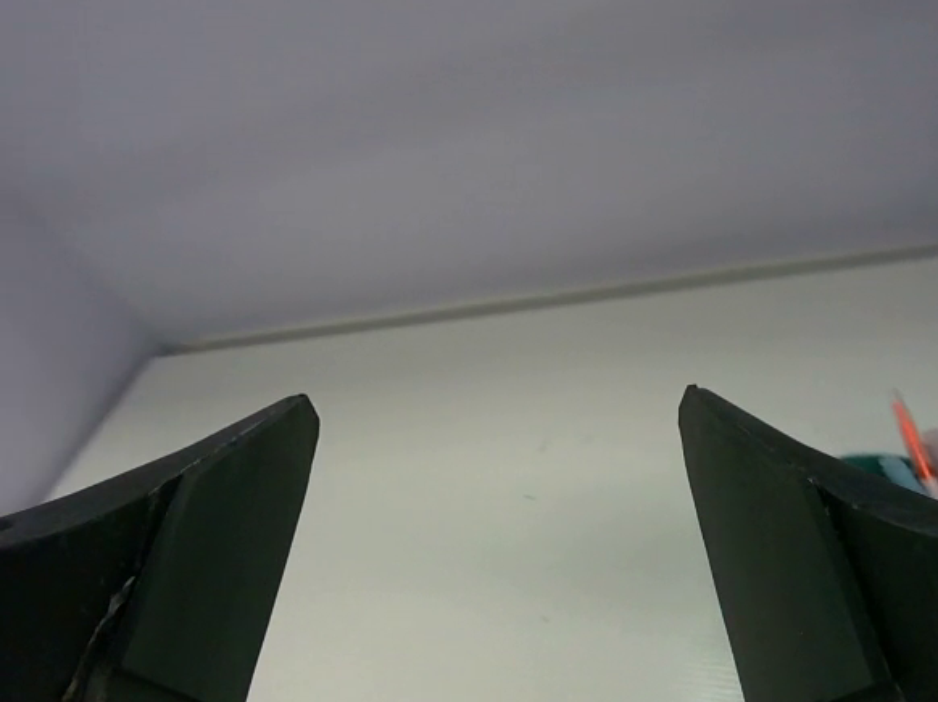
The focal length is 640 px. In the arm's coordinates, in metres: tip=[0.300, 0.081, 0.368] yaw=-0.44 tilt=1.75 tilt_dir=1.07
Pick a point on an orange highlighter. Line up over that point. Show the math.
Orange highlighter: pixel (922, 464)
Spot straight below the gripper: below the picture
Offset right in the picture ≈ 0.160 m
Offset up in the picture ≈ 0.115 m
Picture right, in the arm's axes = (cos(yaw), sin(yaw)) = (cos(-0.44), sin(-0.44)) = (0.905, -0.426)
Picture up, in the arm's axes = (-sin(yaw), cos(yaw)) = (0.426, 0.905)
Move = offset right * picture right + offset up * picture up = 0.160 * (0.905, -0.426) + 0.115 * (0.426, 0.905) = (0.194, 0.036) m
Goal = tip + move = (0.300, 0.081) + (0.194, 0.036) = (0.494, 0.117) m
Length of the move = sqrt(0.194^2 + 0.036^2) = 0.197 m
Already lined up (within 0.02 m)? 0.197 >= 0.02, so no
